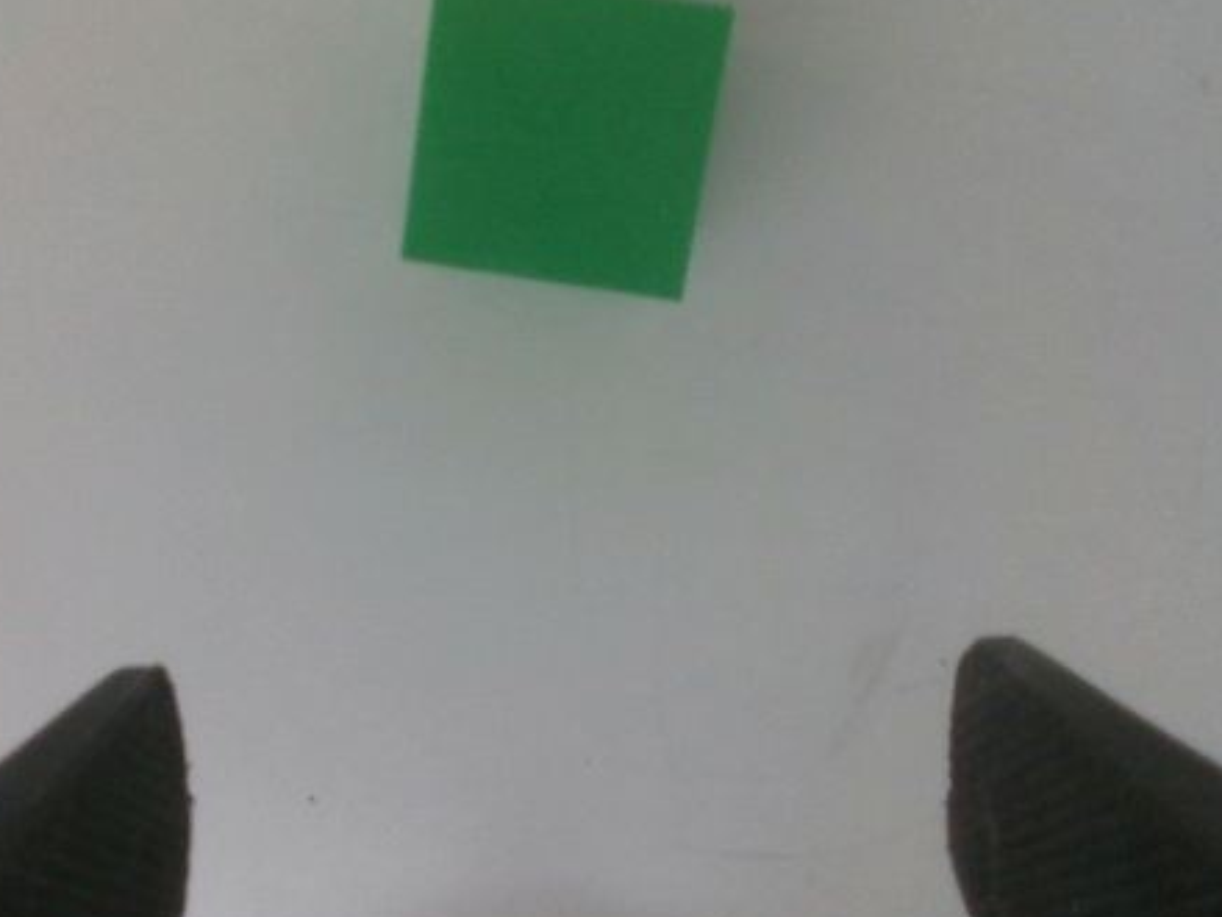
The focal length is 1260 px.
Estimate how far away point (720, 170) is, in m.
0.260
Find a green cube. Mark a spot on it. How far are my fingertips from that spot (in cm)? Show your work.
Where the fingertips would meet: pixel (577, 760), depth ≈ 11.9 cm
Green cube: pixel (570, 68), depth ≈ 20.4 cm
Ahead = object depth - fingertip depth = 20.4 - 11.9 = 8.5 cm
Right of the fingertips ≈ 0.2 cm
Down from the fingertips ≈ -9.0 cm
Straight-line distance = sqrt(ahead^2 + right^2 + down^2) = sqrt(8.5^2 + 0.2^2 + (-9.0)^2) = 12.4 cm
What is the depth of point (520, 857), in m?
0.293
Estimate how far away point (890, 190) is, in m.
0.260
